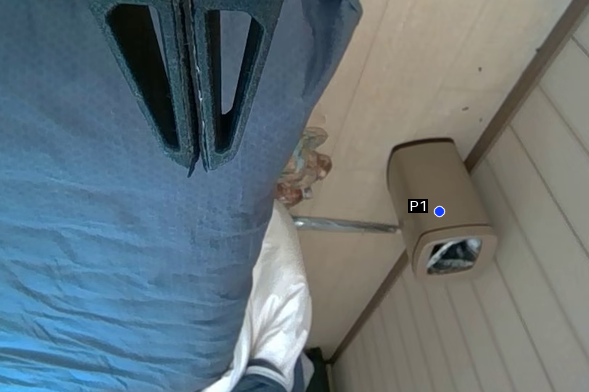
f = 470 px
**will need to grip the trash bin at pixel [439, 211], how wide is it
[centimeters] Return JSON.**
{"estimate_cm": 18.0}

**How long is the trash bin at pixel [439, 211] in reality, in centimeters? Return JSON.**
{"estimate_cm": 32.6}

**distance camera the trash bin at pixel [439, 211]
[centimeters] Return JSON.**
{"estimate_cm": 100.8}

